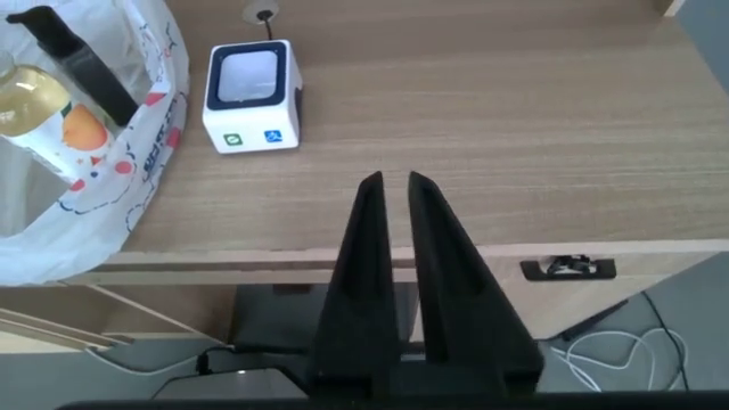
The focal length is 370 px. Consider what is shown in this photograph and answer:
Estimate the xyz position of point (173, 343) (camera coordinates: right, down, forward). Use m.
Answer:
(-0.522, 0.379, 1.019)

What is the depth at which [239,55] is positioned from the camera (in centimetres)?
41.9

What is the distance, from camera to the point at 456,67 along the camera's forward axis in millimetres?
484

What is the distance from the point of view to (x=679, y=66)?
46.7cm

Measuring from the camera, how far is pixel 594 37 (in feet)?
1.65

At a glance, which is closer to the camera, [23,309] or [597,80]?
[597,80]

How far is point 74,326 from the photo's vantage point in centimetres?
87.9

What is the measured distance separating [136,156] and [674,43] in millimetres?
671

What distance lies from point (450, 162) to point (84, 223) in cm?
36.1

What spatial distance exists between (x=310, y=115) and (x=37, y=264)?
12.09 inches

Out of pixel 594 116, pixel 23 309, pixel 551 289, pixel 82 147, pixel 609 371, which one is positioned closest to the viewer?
pixel 82 147

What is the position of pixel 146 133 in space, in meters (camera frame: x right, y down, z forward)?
(-0.223, -0.074, 0.381)

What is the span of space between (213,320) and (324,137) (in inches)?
28.04

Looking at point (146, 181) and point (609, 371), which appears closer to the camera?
point (146, 181)

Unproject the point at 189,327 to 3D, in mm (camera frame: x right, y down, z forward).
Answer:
(-392, 275, 837)

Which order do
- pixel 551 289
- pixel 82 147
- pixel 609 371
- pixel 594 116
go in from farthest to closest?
pixel 609 371
pixel 551 289
pixel 594 116
pixel 82 147

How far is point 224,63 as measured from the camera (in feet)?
1.36

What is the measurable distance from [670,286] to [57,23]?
140.4 centimetres

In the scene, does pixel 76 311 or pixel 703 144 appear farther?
pixel 76 311

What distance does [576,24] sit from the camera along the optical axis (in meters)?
0.52

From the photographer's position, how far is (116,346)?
1.03 m

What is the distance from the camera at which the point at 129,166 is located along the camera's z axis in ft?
1.20

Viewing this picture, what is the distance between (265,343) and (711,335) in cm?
116.1
